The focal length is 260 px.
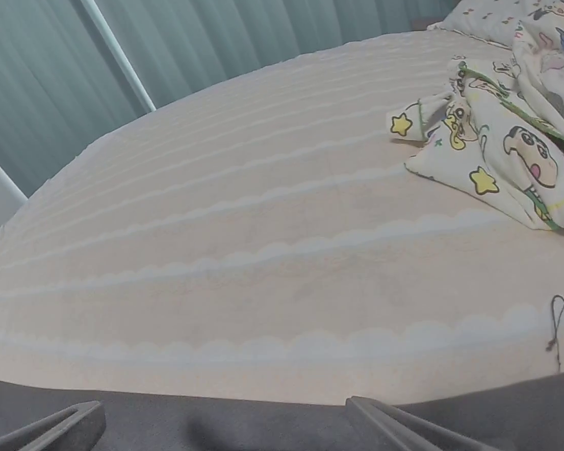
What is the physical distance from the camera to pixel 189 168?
14.50 inches

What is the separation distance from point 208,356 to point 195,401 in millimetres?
31

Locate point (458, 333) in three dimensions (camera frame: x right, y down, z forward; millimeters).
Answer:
(92, 49, 118)

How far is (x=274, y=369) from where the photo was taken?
4.87 inches

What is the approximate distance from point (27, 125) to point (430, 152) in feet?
7.440

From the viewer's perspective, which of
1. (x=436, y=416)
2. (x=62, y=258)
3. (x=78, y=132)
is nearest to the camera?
(x=436, y=416)

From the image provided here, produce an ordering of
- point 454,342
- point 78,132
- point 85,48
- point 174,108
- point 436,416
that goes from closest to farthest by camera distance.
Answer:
point 436,416
point 454,342
point 174,108
point 85,48
point 78,132

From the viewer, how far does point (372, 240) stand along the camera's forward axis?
0.586ft

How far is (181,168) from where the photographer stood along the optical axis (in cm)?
38.1

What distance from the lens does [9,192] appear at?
1.495 meters

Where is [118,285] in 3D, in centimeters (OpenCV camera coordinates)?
(-14.8, 5.2, 20.6)

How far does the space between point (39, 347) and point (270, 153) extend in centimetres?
33.5

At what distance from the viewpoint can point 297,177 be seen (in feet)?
0.864

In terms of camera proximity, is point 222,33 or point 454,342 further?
point 222,33

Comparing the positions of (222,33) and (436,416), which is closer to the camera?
(436,416)

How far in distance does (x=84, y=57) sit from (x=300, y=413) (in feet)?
6.018

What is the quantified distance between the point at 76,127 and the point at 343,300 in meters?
1.971

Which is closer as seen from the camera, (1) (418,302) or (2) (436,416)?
(2) (436,416)

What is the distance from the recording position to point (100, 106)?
1327 millimetres

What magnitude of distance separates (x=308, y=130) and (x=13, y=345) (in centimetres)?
44.6

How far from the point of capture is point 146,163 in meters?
0.469

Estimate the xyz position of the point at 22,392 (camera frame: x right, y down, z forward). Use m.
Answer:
(-0.200, 0.127, 0.115)

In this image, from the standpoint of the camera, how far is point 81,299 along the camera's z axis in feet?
0.668
